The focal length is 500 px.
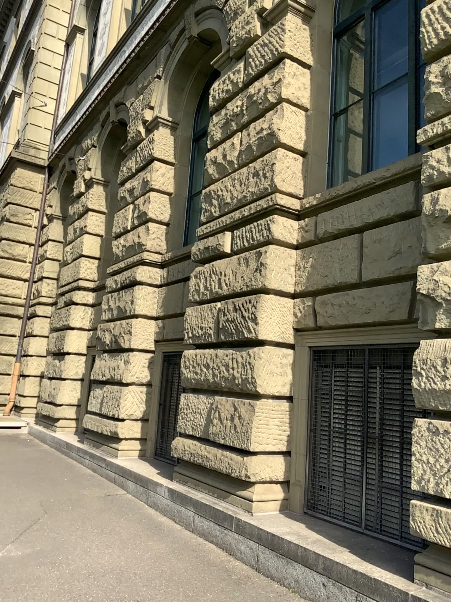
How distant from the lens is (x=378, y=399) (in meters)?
4.27

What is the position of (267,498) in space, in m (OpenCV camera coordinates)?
(0.39, 1.84, 4.57)

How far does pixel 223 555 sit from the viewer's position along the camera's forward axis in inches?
168

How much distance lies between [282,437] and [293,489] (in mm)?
531

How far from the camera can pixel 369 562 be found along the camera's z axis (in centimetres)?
340

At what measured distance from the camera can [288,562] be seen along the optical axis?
12.5ft

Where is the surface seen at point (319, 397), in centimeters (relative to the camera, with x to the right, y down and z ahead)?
(90, 98, 482)

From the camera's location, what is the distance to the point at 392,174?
13.9ft

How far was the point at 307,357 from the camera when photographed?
490cm

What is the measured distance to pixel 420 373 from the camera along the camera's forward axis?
3.23m

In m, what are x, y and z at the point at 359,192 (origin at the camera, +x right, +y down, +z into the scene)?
(1.21, -0.91, 4.53)

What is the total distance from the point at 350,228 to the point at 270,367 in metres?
1.47

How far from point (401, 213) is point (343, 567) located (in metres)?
2.66

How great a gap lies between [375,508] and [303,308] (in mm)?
1847

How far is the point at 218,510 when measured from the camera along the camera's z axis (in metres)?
4.72

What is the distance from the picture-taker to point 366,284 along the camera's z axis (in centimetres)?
429
